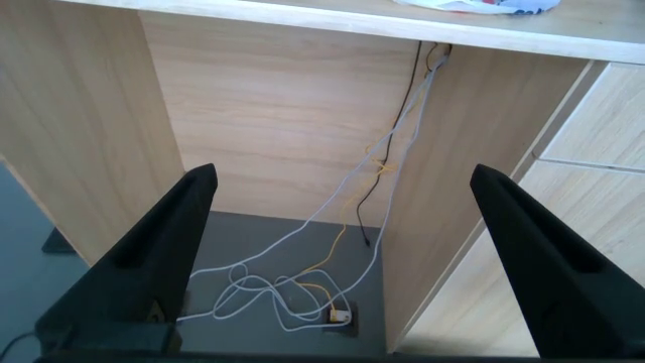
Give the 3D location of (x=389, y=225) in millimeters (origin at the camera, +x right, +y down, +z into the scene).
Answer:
(220, 121, 1125)

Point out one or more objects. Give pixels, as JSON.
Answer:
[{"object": "cables", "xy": [302, 292]}]

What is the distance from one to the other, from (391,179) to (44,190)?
2.841 feet

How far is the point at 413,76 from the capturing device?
0.830 m

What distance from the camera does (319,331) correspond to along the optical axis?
1.025 metres

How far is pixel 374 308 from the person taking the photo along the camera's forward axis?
107.6 centimetres

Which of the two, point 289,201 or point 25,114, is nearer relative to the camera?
point 25,114

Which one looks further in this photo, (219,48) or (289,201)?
(289,201)

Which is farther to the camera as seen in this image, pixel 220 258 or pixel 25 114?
pixel 220 258

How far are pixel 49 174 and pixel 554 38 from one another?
765 mm

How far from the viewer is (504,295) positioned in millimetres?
662

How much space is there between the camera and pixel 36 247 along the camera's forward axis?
45.19 inches

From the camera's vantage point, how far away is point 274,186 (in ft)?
3.782

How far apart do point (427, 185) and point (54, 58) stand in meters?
0.772

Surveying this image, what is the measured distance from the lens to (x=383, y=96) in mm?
881

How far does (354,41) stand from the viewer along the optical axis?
0.791 metres

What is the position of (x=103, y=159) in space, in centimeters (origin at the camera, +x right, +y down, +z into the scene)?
(-47.6, -6.4, 72.3)

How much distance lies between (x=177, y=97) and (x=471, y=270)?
0.838 meters
